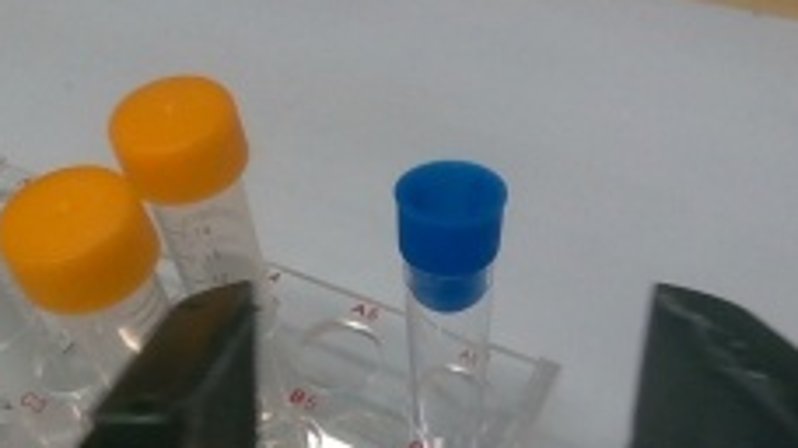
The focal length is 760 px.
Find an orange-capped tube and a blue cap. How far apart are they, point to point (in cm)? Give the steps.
Orange-capped tube: pixel (78, 239), depth ≈ 10.4 cm
Blue cap: pixel (449, 190), depth ≈ 11.1 cm
Offset across the image ≈ 5.2 cm
Depth offset = 11.1 − 10.4 = 0.7 cm
Distance = √(offset across the image² + depth offset²) = √(5.2² + 0.7²) = 5.2 cm
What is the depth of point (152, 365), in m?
0.079
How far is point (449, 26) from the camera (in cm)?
35.1
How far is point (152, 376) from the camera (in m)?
0.077
